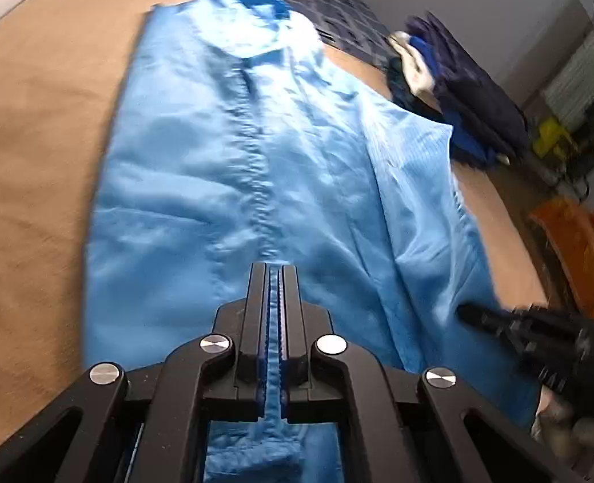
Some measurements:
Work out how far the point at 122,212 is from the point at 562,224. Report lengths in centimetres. 206.6 centimetres
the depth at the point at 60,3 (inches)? 12.3 inches
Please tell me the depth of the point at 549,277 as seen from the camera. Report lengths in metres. 1.503 metres
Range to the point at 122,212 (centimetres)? 22.9 centimetres
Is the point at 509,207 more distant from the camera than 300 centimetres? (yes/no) No
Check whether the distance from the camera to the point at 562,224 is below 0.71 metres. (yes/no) No
